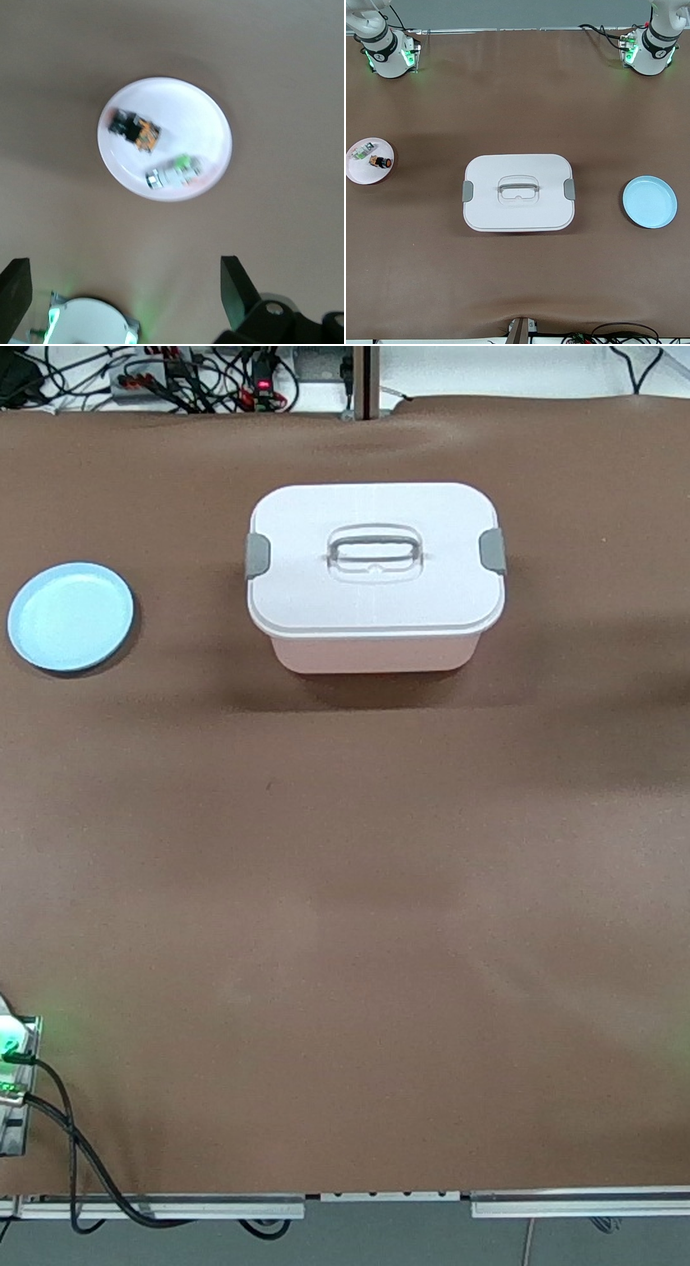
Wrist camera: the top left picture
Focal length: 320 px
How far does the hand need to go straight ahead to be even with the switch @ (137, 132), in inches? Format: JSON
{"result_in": 11.0}

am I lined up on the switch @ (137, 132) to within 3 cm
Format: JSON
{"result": false}

